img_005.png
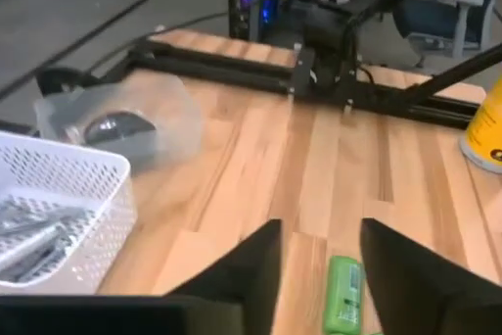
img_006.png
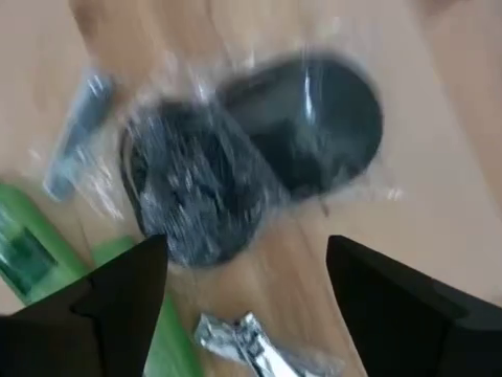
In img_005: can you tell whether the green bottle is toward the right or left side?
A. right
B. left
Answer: A. right
